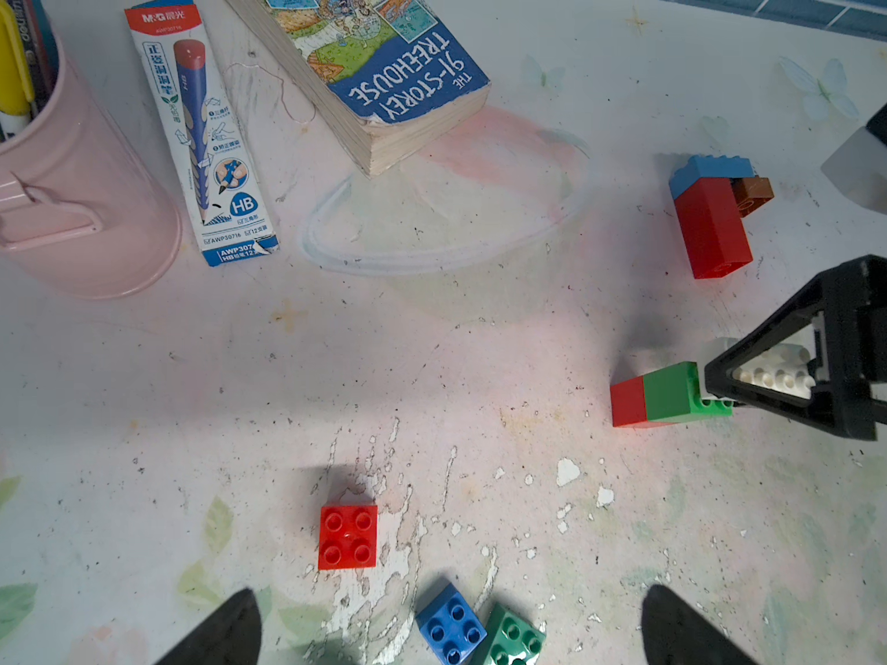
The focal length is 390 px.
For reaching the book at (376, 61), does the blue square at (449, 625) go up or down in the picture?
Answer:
up
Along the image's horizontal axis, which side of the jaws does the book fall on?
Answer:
left
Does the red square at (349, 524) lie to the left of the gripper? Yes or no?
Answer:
yes
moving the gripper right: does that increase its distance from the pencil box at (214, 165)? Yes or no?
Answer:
yes
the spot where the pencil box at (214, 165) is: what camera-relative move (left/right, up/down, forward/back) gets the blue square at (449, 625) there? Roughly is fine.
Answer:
162 millimetres to the left / 281 millimetres up / 27 millimetres forward
